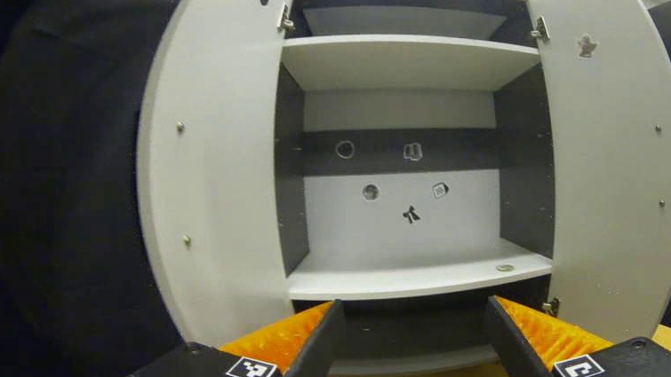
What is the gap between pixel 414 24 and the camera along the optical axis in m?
0.529

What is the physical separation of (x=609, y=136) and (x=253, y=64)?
0.465 metres

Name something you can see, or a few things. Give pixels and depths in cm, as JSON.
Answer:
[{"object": "cabinet", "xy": [408, 121], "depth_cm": 63.0}]

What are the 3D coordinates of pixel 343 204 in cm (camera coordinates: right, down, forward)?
(1.7, 4.2, 65.2)

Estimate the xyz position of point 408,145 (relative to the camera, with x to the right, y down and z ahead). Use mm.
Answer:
(166, -115, 633)

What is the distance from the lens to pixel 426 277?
0.421 metres

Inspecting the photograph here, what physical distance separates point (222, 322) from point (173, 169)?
0.148 m

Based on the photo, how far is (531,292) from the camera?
0.427m

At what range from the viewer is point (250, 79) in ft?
1.006

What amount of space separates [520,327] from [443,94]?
2.130 feet

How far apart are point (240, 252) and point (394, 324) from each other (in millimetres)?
458

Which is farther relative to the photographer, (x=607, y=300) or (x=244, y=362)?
(x=607, y=300)

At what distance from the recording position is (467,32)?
1.761ft

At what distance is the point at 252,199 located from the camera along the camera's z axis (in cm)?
32.8

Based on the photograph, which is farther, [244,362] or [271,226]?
[271,226]

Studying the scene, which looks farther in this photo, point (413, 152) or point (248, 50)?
point (413, 152)

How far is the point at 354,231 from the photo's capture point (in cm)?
65.3

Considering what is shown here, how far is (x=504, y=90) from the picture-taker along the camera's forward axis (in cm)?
53.8
